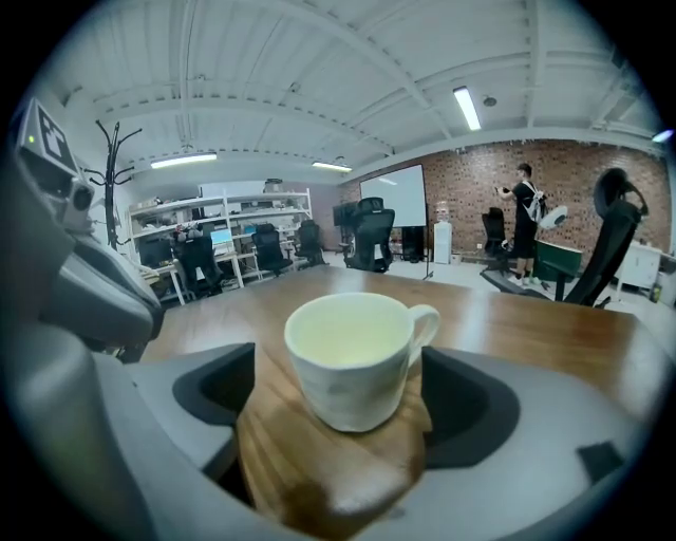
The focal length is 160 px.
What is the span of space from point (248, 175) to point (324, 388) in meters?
4.562

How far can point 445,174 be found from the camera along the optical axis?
290.6 centimetres

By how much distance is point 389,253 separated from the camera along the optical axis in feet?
5.677

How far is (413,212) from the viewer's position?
217.2 cm

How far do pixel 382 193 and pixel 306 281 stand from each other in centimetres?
254.9

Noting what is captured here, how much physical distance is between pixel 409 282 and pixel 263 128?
3.505 metres

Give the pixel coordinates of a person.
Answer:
(523,206)

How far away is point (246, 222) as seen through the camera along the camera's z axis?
3363 millimetres

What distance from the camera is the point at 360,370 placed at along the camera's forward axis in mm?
67

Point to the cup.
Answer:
(354, 359)

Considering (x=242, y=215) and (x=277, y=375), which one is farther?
(x=242, y=215)

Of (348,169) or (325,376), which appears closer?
(325,376)

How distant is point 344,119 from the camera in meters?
2.335

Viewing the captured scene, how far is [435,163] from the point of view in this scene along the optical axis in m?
2.983

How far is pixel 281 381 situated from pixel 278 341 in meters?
0.078

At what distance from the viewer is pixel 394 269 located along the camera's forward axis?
3.105 m

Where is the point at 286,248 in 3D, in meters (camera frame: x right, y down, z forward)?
(-1.004, -0.395, 3.138)

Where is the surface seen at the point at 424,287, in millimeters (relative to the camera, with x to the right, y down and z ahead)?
(202, 45, 339)

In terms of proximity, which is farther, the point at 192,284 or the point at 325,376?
the point at 192,284
